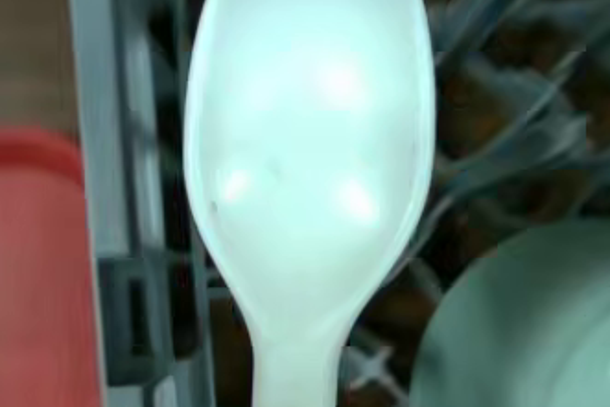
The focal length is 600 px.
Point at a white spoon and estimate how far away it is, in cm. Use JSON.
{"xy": [310, 105], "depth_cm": 8.9}
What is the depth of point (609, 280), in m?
0.15
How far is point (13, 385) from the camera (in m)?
0.23
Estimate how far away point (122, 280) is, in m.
0.14
